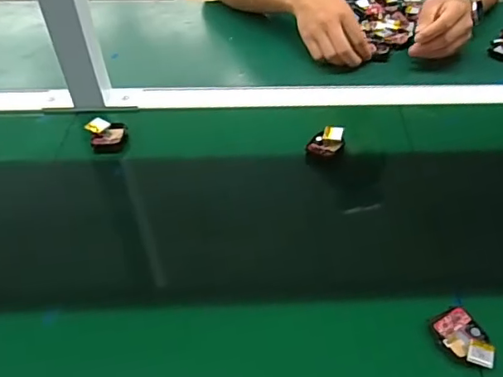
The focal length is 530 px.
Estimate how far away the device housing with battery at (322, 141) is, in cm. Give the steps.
Edges: (306, 144), (344, 144)
Physical size ≈ 4.4 cm
Size in the image = 344 − 306 = 38 px
Depth = focal length × physical size ÷ size in the image = 530 × 4.4 ÷ 38 = 61.4 cm
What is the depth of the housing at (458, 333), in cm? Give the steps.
Edges: (442, 312), (490, 369)
Physical size ≈ 6.0 cm
Size in the image = √((490 − 442)² + (369 − 312)²) = 75 px
Depth = focal length × physical size ÷ size in the image = 530 × 6.0 ÷ 75 = 42.4 cm
